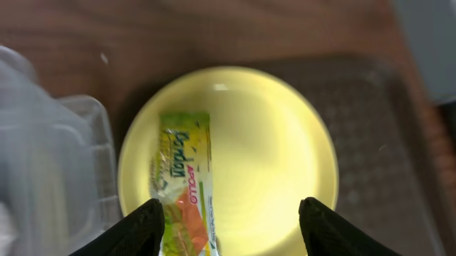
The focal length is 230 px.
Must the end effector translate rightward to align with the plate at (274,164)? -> Yes.
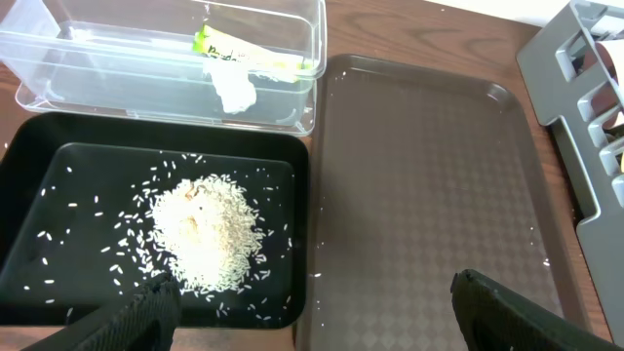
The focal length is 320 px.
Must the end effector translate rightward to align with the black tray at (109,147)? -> No.
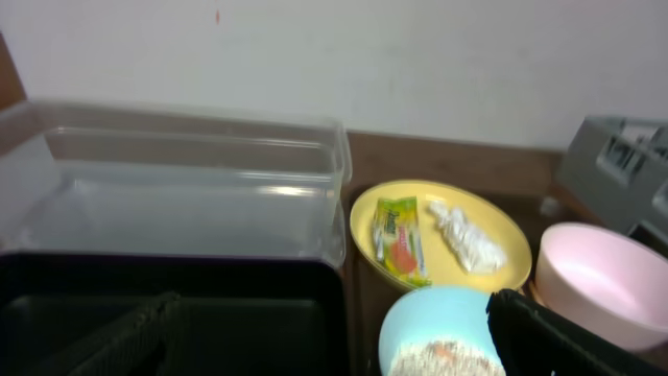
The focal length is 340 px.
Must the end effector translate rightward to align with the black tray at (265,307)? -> No.
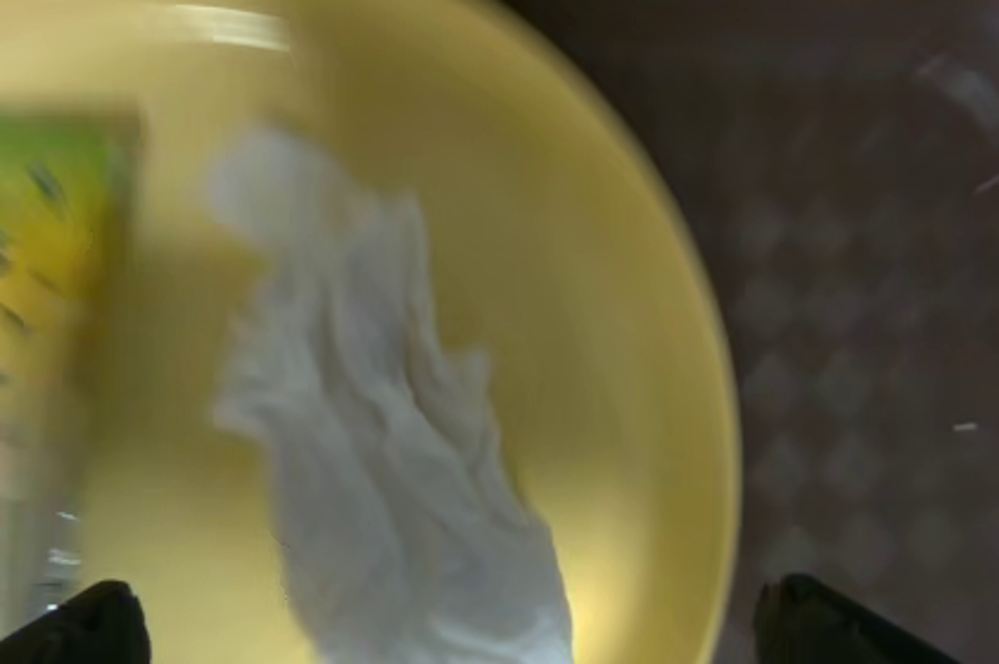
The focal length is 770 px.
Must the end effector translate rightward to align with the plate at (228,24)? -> No.
